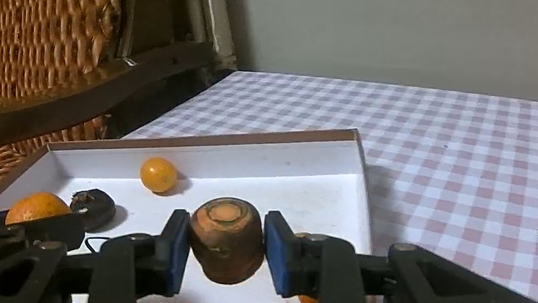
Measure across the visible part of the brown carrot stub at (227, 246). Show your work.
True size ≈ 3.1 cm
Opposite edges: (223, 197), (231, 284)
Apparent size = √((231 - 223)² + (284 - 197)²) = 87 px
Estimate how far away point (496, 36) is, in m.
0.45
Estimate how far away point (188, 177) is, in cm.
39.4
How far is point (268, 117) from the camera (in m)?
0.51
